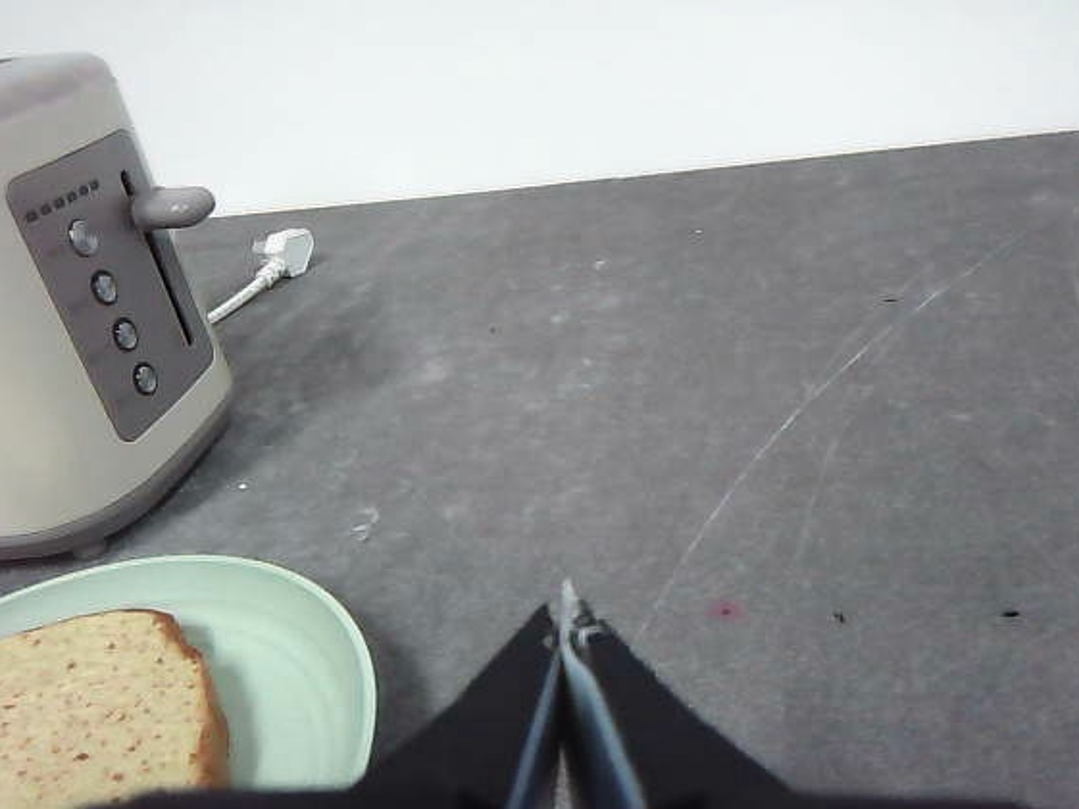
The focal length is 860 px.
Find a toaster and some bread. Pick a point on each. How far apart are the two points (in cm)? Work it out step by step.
Toaster: pixel (81, 373), depth ~ 34.2 cm
Bread: pixel (91, 710), depth ~ 27.1 cm
Offset in the image plane ~ 11.9 cm
Depth offset = 34.2 - 27.1 = 7.1 cm
Distance = sqrt(offset in the image plane**2 + depth offset**2) = sqrt(11.9**2 + 7.1**2) = 13.9 cm
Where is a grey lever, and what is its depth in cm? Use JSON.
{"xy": [158, 210], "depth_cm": 36.4}
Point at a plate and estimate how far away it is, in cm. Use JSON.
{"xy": [283, 644], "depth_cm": 30.3}
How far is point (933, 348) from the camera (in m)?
0.429
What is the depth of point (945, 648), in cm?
27.3
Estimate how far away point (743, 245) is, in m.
0.583
